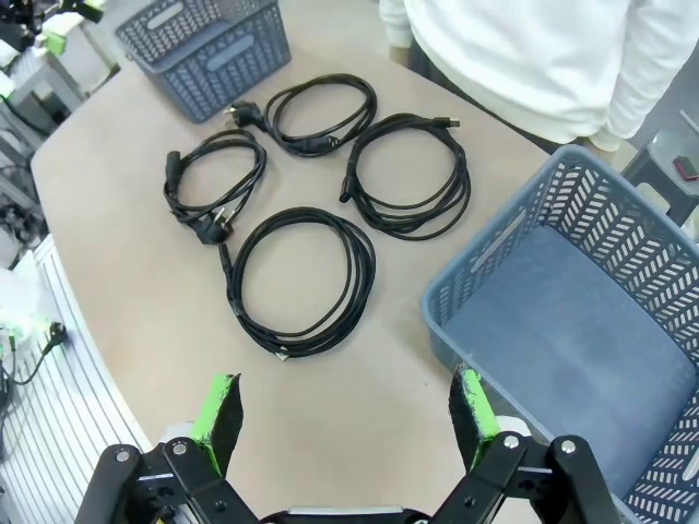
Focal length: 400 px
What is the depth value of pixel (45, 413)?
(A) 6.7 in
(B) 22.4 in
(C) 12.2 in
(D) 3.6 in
B
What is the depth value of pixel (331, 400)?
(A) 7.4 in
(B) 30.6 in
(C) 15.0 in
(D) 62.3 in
C
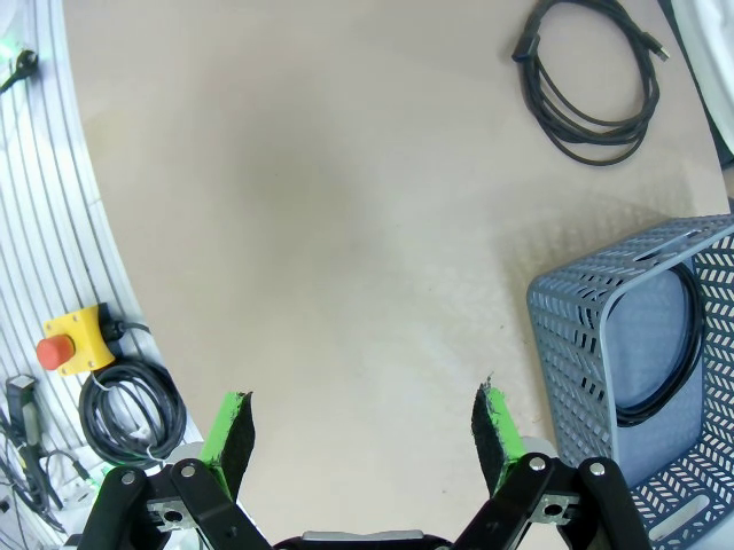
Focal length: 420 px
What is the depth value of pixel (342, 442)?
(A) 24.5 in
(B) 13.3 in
B
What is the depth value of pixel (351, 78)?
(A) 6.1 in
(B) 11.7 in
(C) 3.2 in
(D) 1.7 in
B
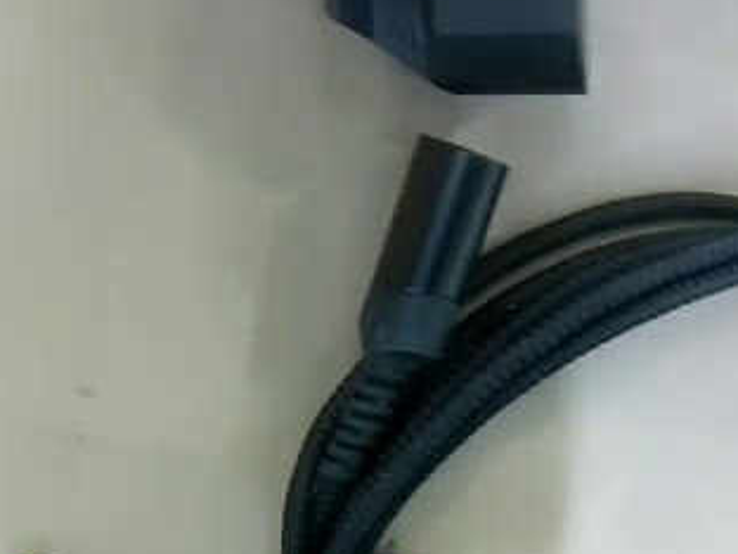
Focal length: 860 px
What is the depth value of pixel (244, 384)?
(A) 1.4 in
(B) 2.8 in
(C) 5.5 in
C
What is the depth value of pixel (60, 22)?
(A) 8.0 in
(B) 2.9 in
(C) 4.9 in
C
